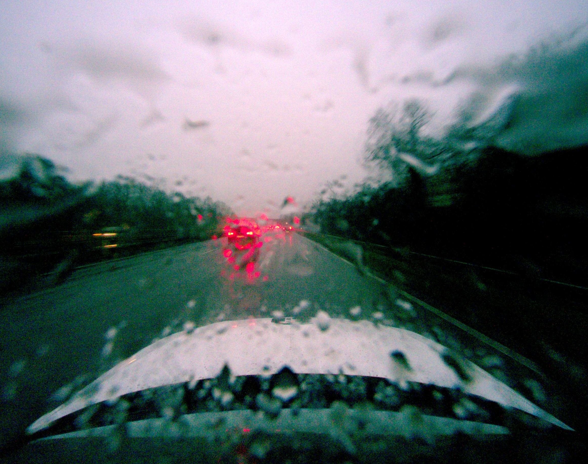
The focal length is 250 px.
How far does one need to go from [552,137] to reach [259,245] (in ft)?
44.5

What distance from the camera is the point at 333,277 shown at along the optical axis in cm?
729

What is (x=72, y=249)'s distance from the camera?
37.7 feet

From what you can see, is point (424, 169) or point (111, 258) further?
point (111, 258)

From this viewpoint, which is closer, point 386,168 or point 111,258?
point 386,168

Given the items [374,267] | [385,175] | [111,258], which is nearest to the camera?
[385,175]

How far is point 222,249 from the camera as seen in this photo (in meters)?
15.3

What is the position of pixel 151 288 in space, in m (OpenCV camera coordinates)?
(-3.65, 1.42, 6.26)

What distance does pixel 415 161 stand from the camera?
260 inches

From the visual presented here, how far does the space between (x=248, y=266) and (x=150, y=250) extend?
6.88 meters

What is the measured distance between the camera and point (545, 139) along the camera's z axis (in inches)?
327

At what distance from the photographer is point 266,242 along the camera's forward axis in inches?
608

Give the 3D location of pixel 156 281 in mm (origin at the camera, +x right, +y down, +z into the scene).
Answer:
(-3911, 1392, 6928)

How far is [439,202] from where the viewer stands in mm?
6506

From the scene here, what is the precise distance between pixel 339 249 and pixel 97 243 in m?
13.5

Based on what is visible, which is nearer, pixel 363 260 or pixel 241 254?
pixel 363 260

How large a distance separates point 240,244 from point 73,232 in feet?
26.8

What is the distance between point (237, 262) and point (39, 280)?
29.2 ft

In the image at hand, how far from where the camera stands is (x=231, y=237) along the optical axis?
15.2 m

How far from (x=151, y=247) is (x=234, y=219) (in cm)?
693

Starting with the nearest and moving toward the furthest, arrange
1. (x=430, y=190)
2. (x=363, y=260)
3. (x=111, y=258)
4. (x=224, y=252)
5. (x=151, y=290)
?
(x=151, y=290), (x=430, y=190), (x=363, y=260), (x=111, y=258), (x=224, y=252)

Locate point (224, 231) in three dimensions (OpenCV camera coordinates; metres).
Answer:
(-4.36, -0.02, 15.20)

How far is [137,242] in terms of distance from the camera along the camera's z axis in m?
16.7
